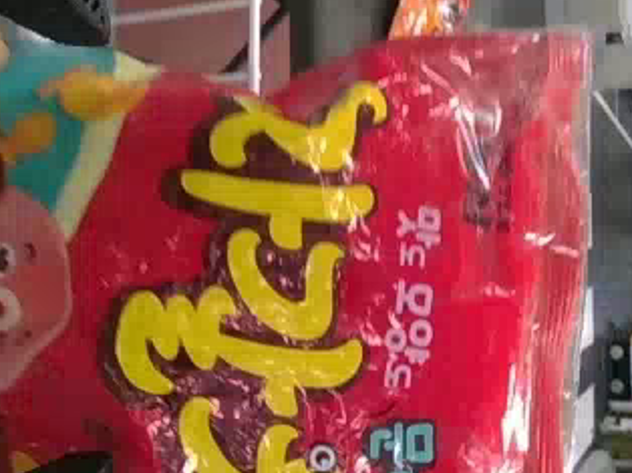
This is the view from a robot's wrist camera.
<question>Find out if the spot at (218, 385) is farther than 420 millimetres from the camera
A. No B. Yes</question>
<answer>A.</answer>
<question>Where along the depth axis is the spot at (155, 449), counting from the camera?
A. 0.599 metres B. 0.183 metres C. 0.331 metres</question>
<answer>B.</answer>
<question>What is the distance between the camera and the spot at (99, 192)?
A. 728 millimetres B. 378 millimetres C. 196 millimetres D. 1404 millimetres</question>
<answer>C.</answer>
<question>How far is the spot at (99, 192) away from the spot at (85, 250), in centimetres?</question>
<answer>1.4 centimetres.</answer>
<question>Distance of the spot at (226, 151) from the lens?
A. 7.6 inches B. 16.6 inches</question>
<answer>A.</answer>
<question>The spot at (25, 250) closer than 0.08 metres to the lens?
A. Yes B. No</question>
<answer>B.</answer>
